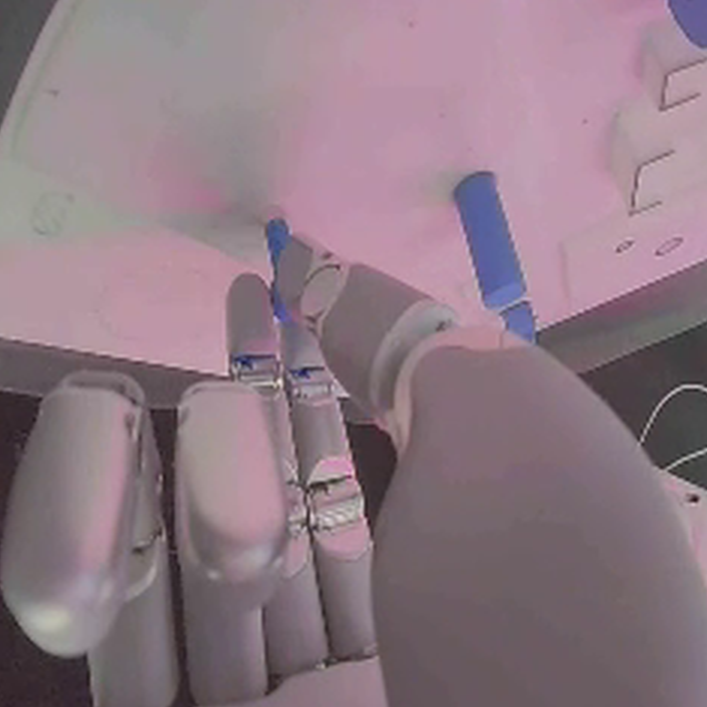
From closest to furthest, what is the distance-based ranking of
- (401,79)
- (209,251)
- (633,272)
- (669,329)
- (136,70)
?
(136,70), (401,79), (209,251), (633,272), (669,329)

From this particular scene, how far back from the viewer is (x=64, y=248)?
0.133 m

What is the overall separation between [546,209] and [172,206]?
0.167 meters

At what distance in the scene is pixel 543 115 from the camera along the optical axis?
0.131 m

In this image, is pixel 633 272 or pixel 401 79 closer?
pixel 401 79

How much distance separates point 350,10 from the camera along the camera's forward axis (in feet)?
0.301

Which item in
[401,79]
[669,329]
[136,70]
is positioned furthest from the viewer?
[669,329]

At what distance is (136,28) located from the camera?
8.1cm

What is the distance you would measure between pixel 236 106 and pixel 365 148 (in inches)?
1.81

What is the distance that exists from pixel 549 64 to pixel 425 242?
0.303ft

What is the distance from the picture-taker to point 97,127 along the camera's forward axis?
100 millimetres

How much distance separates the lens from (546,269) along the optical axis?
241 mm

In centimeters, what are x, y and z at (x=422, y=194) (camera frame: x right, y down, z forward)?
(2.8, -5.3, 16.3)

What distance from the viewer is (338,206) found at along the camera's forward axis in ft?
0.522

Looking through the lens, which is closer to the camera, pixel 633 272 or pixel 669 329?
pixel 633 272

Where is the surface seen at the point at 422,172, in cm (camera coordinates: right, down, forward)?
(2.6, -5.7, 15.1)

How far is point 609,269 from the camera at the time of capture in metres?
0.256

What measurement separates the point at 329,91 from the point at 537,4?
0.063 meters

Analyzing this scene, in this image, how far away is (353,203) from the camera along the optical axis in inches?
6.29

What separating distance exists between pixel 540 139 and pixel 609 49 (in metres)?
0.041

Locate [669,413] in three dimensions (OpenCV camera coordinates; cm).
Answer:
(60.1, 7.7, 62.1)
